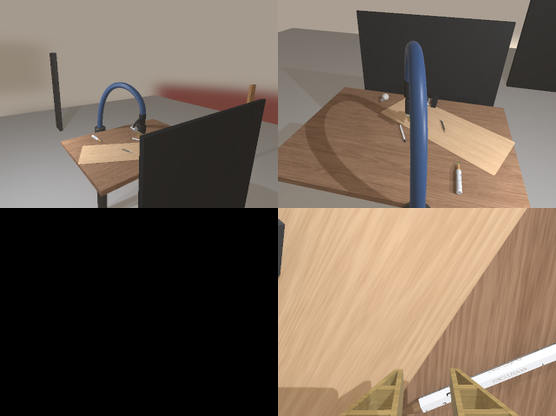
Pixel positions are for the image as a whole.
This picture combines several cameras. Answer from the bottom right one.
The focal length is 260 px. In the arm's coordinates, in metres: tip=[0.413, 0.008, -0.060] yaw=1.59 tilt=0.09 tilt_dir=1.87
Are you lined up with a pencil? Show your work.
Pencil: pixel (525, 364)
Where the gripper would land: (419, 333)
Gap right in the picture ≈ 0.053 m
Gap up in the picture ≈ -0.018 m
Picture right, in the arm's axes = (cos(yaw), sin(yaw)) = (cos(1.59), sin(1.59)) = (-0.019, 1.000)
Picture up, in the arm's axes = (-sin(yaw), cos(yaw)) = (-1.000, -0.019)
Move = gap right × picture right + gap up × picture up = 0.053 × (-0.019, 1.000) + (-0.018) × (-1.000, -0.019) = (0.017, 0.053) m
Target = tip + move = (0.413, 0.008) + (0.017, 0.053) = (0.430, 0.061) m
Distance to move = √(0.017² + 0.053²) = 0.056 m
Lined up (within 0.02 m)? 0.056 ≥ 0.02, so no
